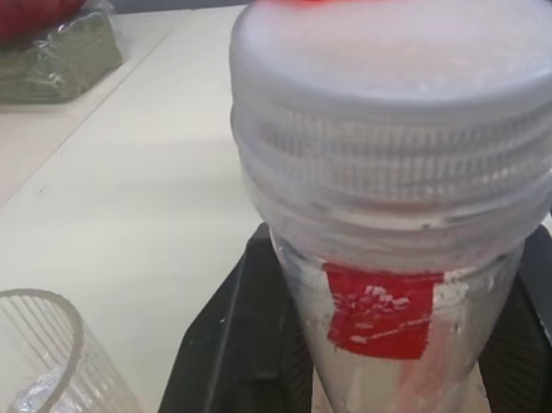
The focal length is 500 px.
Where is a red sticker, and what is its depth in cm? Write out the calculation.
Pixel: (382, 317)
Endpoints: (336, 309), (430, 317)
Apparent size = sqrt((430 - 336)^2 + (317 - 309)^2) = 94 px
True size ≈ 1.1 cm
Distance from the camera = focal length * true size / apparent size = 500 * 1.1 / 94 = 5.9 cm
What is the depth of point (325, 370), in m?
0.067
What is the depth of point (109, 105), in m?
0.479
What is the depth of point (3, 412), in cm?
17.0
